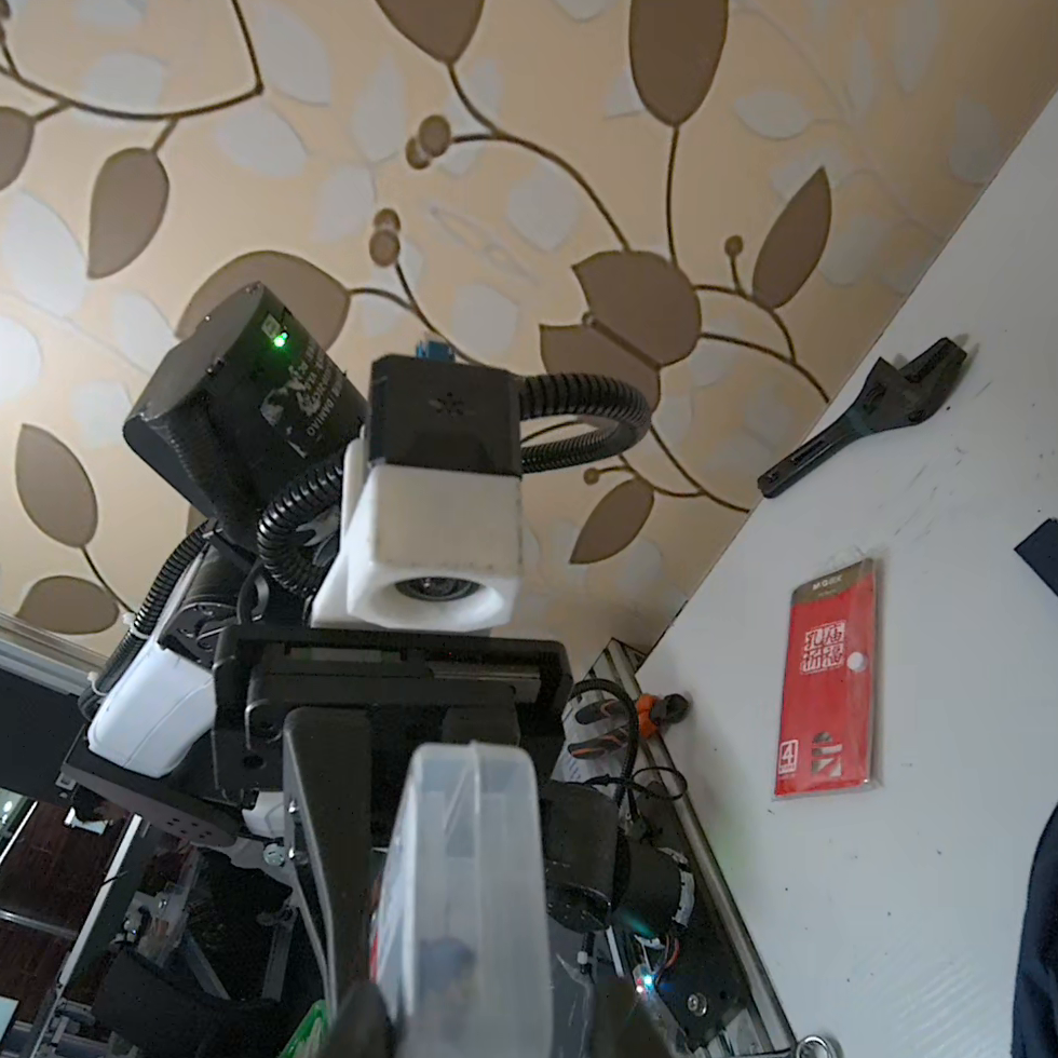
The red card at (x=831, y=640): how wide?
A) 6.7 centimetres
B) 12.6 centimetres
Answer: A) 6.7 centimetres
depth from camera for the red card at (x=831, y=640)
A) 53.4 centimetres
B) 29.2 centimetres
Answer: A) 53.4 centimetres
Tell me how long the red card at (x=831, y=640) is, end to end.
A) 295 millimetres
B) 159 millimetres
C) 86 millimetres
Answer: B) 159 millimetres
